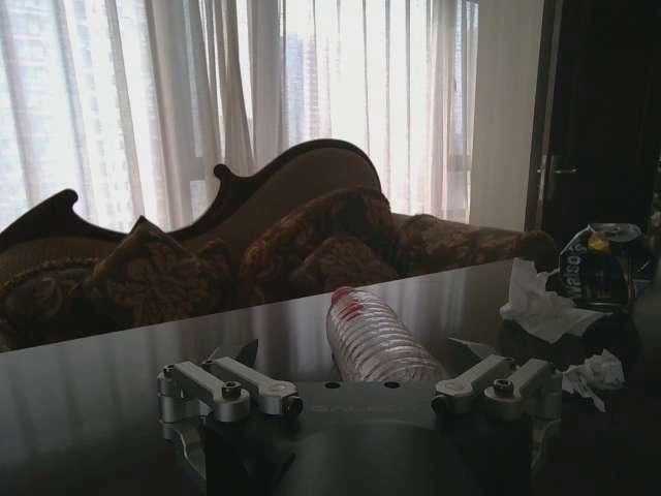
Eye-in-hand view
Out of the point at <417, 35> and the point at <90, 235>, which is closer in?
The point at <90, 235>.
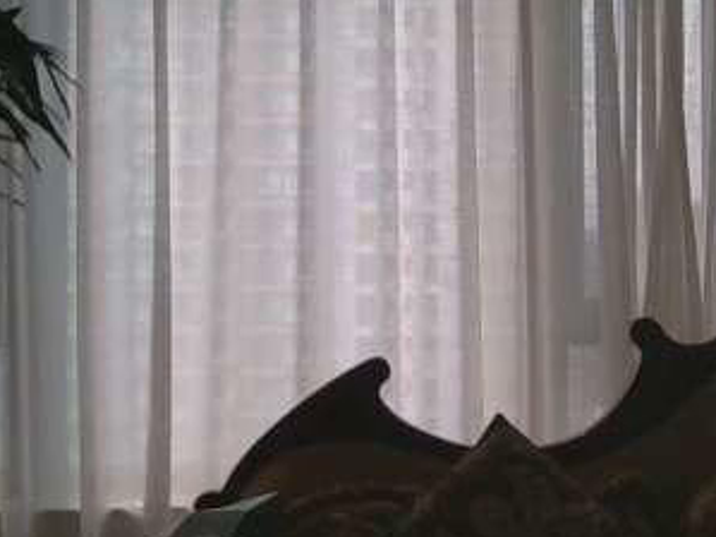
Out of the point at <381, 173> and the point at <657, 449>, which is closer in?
The point at <657, 449>.
